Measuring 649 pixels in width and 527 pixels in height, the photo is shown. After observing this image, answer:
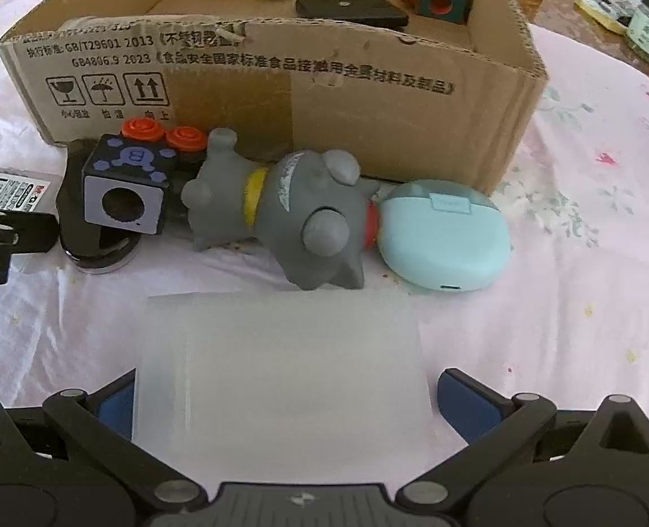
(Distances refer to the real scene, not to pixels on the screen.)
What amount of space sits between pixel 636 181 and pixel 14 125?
0.414 meters

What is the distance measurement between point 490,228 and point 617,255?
9.4cm

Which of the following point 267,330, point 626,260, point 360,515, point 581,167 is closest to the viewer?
point 360,515

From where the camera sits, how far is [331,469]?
112 mm

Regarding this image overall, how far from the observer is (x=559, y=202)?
0.669 ft

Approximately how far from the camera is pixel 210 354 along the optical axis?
0.387 ft

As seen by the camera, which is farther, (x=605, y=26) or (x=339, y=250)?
(x=605, y=26)

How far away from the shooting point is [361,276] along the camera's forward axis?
0.544ft

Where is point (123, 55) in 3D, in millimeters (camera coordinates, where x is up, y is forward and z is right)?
(88, 147, -83)

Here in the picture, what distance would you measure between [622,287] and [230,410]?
197mm

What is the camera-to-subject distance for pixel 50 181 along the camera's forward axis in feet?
0.622

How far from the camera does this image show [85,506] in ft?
0.149

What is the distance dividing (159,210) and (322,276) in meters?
0.068

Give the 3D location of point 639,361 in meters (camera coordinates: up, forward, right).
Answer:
(-0.046, 0.159, 0.154)

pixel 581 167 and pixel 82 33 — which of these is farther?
pixel 581 167

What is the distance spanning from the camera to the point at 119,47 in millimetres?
143

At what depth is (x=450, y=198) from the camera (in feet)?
0.560

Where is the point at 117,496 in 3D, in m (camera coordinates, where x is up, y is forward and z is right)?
(-0.034, 0.050, -0.030)

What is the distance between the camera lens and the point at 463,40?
10.06 inches

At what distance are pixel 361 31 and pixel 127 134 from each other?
4.11 inches

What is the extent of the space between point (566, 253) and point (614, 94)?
213 mm

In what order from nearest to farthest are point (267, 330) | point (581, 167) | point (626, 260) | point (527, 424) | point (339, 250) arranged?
1. point (527, 424)
2. point (267, 330)
3. point (339, 250)
4. point (626, 260)
5. point (581, 167)

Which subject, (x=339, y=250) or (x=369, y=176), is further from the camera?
(x=369, y=176)
